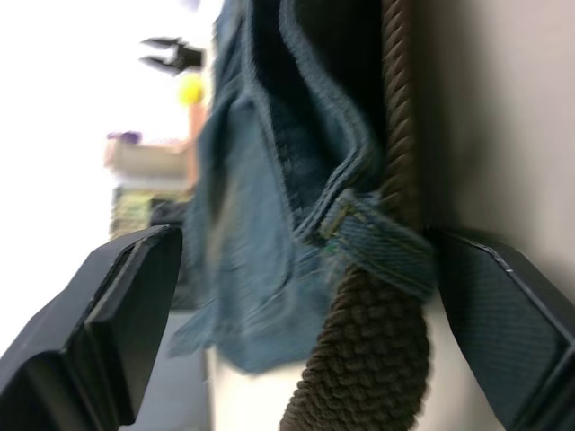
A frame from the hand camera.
Prompt: Report the depth value at the point at (209, 176).
Response: 34.1 cm

Prompt: The point at (459, 298) or the point at (229, 73): which one is nearer the camera?
Response: the point at (459, 298)

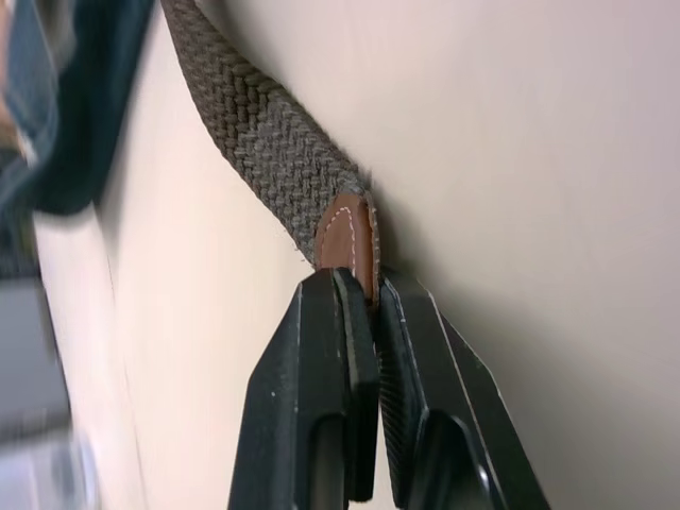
Prompt: Report the depth value at the point at (102, 150).
Response: 30.1 cm

Prompt: The point at (347, 317) or the point at (196, 30): which one is nearer the camera?
Response: the point at (347, 317)

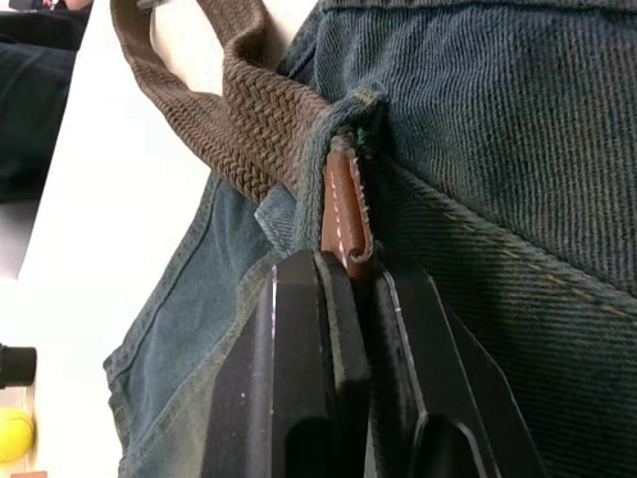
Prompt: Report the depth value at the point at (468, 5).
Response: 9.9 cm

Prompt: The point at (280, 295) or the point at (28, 460): which one is nearer the camera?
Response: the point at (280, 295)

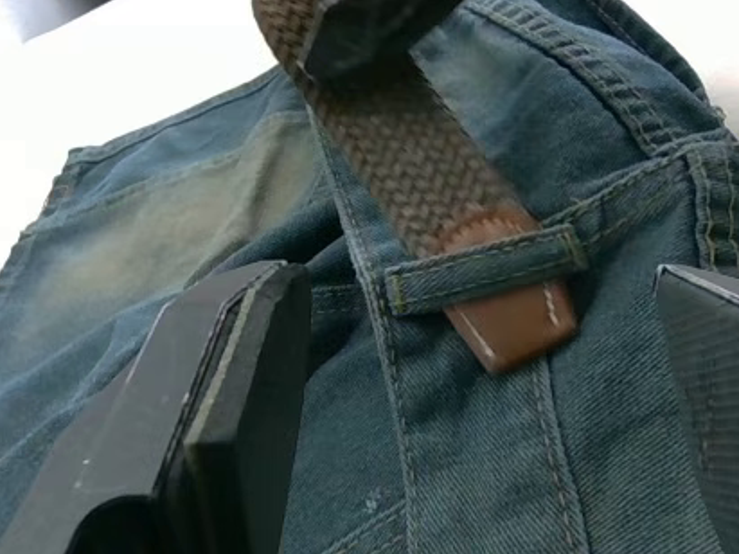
Prompt: Report the depth value at the point at (252, 437).
Response: 6.6 cm

Prompt: The point at (606, 65) or the point at (27, 330): which one is nearer the camera?
Response: the point at (606, 65)

